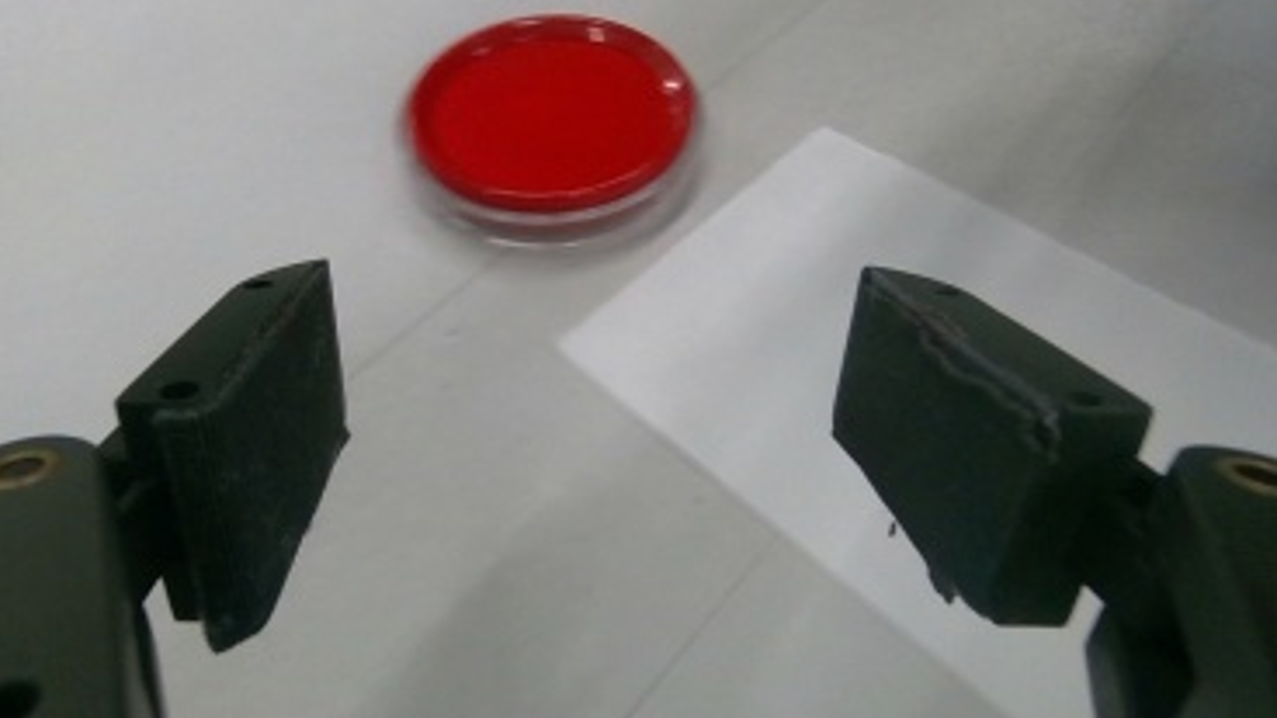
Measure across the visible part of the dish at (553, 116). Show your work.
Actual size ≈ 7.3 cm
Edge pixels: (407, 123), (695, 123)
Apparent size = 695 - 407 = 288 px
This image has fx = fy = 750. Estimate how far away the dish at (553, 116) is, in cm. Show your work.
Distance = focal length · actual size / apparent size = 750 · 7.3 / 288 = 19.0 cm
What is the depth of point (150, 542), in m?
0.073
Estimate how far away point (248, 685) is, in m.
0.133
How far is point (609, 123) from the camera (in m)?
0.192
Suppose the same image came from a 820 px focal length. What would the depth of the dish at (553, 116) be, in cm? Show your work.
Distance = focal length · actual size / apparent size = 820 · 7.3 / 288 = 20.8 cm
